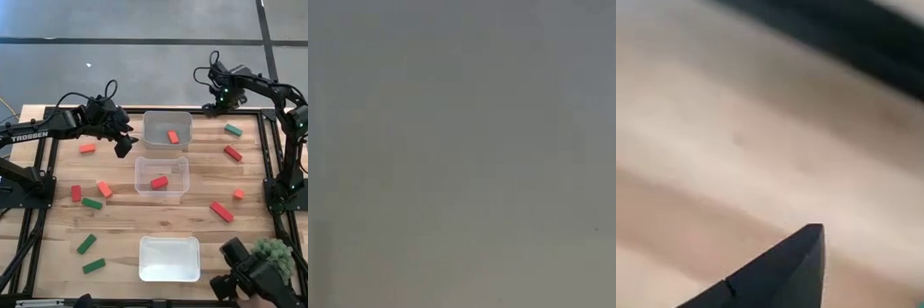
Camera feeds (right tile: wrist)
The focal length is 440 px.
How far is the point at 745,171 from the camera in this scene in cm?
15.6

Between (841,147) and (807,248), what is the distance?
0.062 m

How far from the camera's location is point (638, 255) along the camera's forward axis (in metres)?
0.175

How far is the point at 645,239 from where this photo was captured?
0.566 ft

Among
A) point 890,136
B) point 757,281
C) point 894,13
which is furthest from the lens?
point 890,136

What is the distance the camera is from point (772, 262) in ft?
0.276

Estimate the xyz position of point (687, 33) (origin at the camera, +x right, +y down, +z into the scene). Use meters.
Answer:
(-0.024, -0.037, 0.147)

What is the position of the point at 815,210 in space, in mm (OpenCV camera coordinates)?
(16, 20, 154)

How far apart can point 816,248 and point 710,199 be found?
74 millimetres

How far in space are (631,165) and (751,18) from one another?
0.227 feet

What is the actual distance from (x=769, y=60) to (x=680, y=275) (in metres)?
0.086

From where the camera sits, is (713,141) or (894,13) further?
(713,141)

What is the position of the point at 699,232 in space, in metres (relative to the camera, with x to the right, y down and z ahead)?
(-0.024, 0.028, 0.167)

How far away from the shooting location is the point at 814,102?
0.143 metres

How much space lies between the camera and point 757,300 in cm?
7.0

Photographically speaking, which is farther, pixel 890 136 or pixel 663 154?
pixel 663 154

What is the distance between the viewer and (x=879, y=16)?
11.5 cm

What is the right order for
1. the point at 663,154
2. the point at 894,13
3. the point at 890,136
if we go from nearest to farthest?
the point at 894,13 < the point at 890,136 < the point at 663,154

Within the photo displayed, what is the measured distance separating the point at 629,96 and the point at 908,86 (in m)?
0.091

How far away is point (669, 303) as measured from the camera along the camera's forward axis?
178 mm

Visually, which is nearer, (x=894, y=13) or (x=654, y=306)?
(x=894, y=13)

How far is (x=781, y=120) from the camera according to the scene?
0.148 meters

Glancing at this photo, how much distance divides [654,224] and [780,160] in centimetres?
5.2
